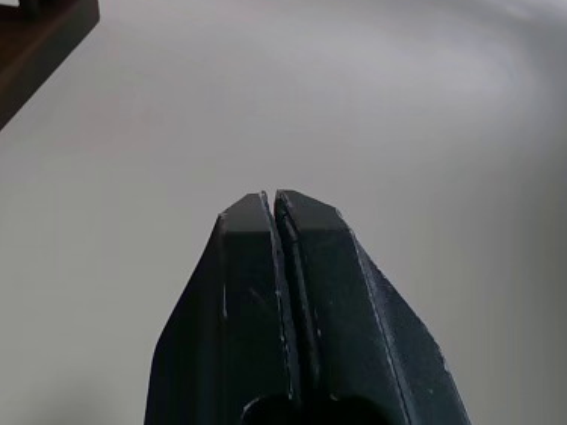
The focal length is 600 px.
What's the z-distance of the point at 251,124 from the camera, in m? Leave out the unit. 0.226
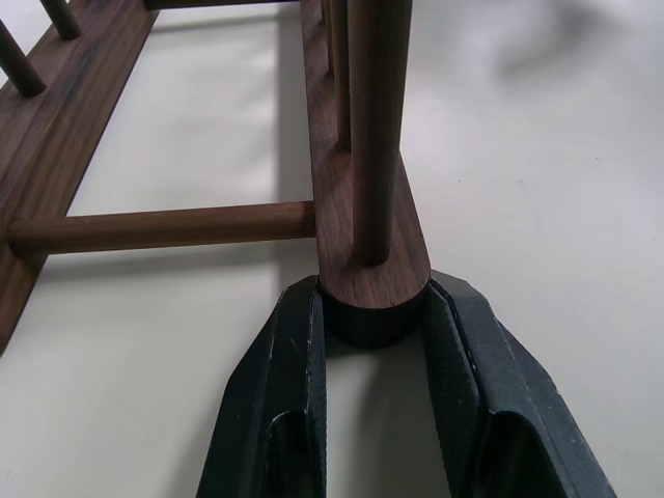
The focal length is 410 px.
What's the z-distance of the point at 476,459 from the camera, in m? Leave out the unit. 0.063
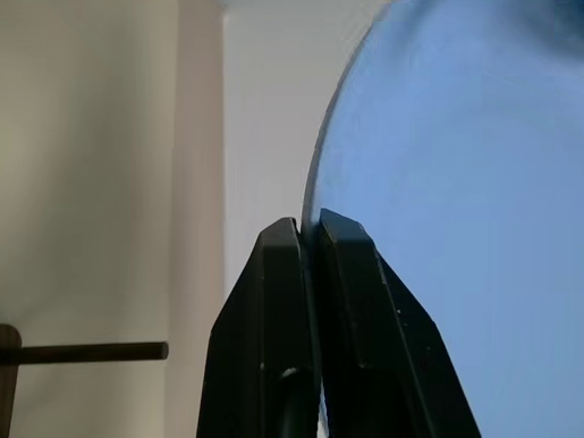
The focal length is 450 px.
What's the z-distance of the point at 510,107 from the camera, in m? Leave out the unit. 0.150
